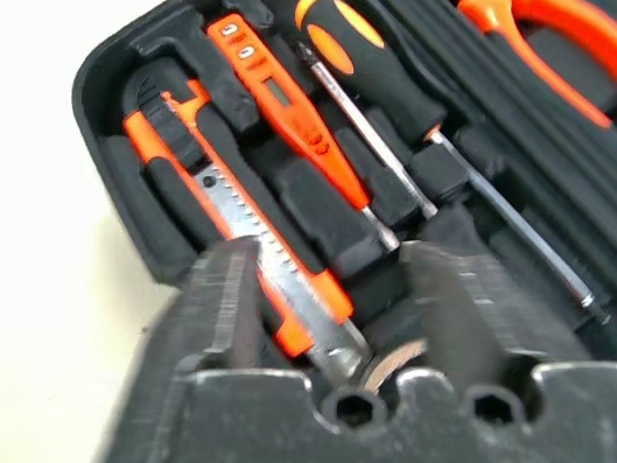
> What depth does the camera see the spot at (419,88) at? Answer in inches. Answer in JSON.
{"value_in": 7.6}
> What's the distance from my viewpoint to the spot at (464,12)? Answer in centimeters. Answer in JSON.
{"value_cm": 19.9}
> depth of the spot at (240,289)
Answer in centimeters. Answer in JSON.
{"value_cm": 8.0}
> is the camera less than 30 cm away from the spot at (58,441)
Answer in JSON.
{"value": true}
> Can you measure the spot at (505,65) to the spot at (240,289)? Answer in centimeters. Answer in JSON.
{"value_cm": 16.1}
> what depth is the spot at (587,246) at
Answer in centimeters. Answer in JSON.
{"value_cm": 17.2}
